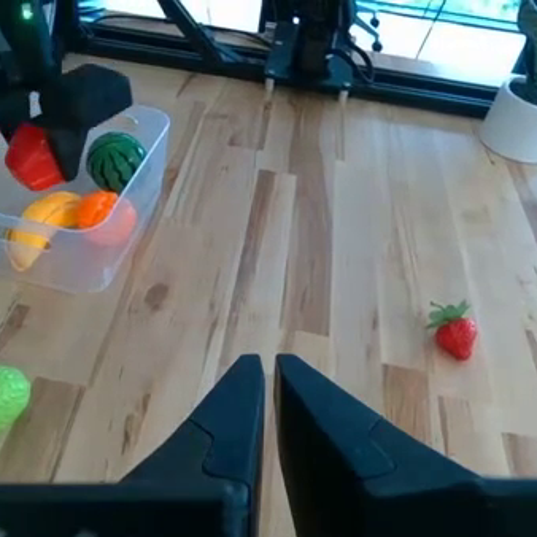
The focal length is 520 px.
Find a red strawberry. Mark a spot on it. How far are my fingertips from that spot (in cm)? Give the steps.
Where the fingertips would meet: pixel (269, 375), depth ≈ 10.9 cm
Red strawberry: pixel (456, 332), depth ≈ 43.0 cm
Forward = object depth − fingertip depth = 43.0 − 10.9 = 32.1 cm
Right of the fingertips ≈ 18.7 cm
Down from the fingertips ≈ 1.9 cm
Distance = √(forward² + right² + down²) = √(32.1² + 18.7² + 1.9²) = 37.2 cm
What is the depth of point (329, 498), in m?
0.068
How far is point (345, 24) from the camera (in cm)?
70.1
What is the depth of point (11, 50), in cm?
34.1
